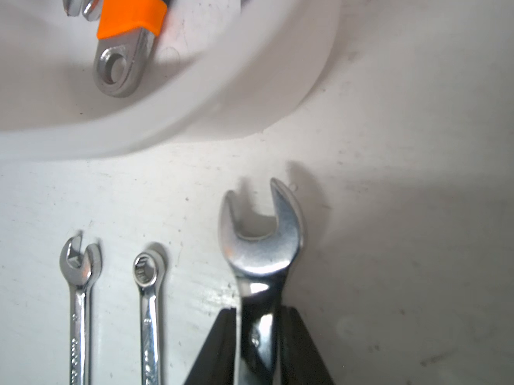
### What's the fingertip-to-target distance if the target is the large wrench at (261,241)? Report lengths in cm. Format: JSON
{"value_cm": 2.9}

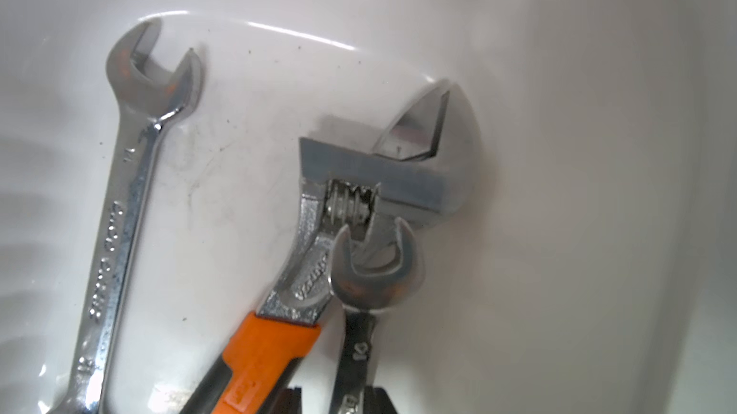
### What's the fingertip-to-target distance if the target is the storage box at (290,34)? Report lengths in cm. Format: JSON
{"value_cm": 11.0}

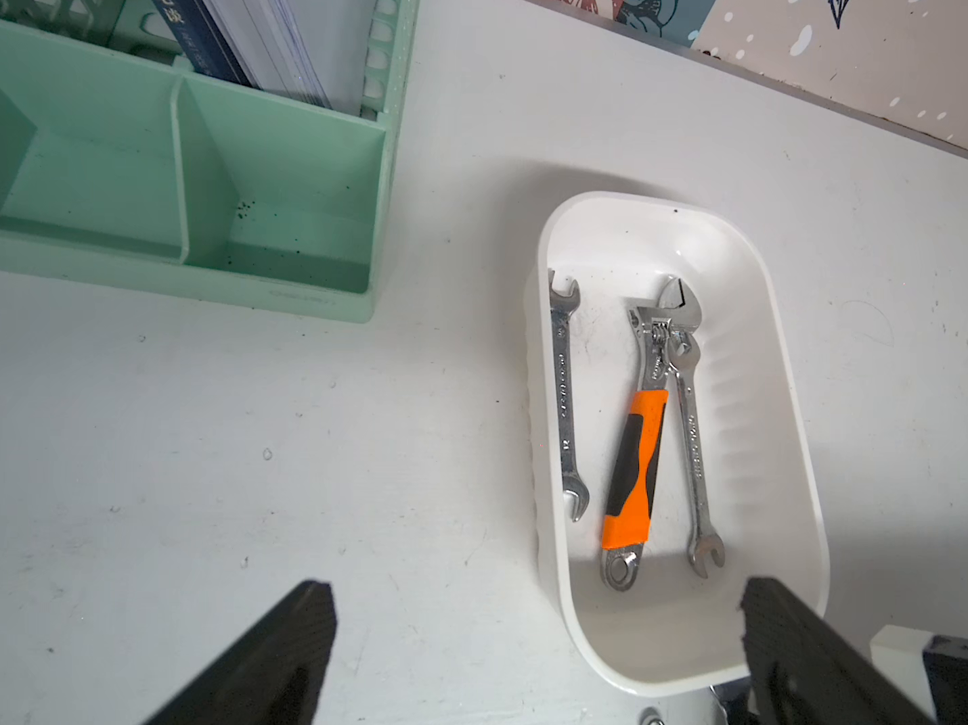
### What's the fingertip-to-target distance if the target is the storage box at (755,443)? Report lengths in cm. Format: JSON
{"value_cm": 24.6}

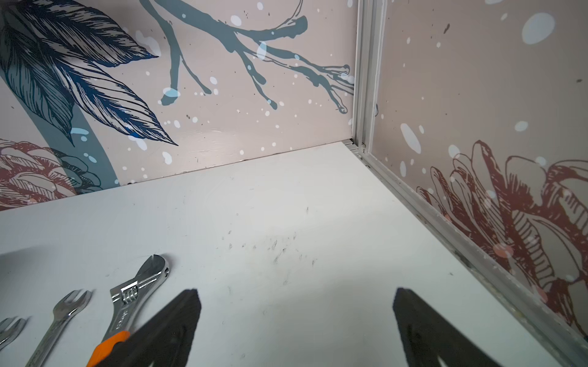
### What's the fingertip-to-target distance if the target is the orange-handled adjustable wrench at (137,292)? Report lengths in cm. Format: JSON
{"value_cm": 22.0}

